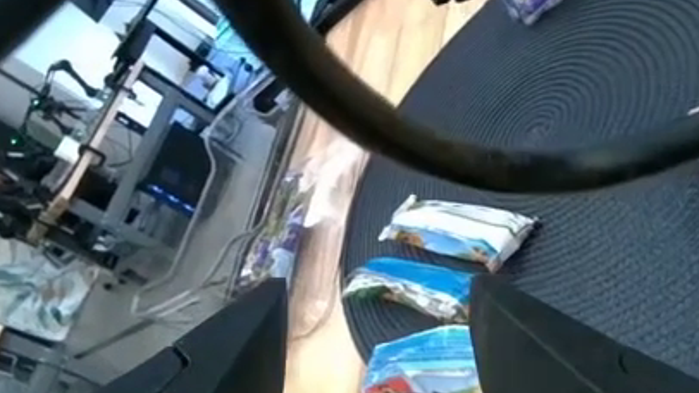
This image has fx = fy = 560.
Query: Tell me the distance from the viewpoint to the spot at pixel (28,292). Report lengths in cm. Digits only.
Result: 345.9
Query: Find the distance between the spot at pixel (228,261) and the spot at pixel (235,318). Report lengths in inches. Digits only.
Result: 21.0
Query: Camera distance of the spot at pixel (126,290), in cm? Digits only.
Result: 368.4
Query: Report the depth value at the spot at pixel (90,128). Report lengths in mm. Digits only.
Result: 3424
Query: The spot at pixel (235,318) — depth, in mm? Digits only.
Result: 85
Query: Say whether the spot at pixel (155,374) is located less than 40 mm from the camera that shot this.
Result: nope
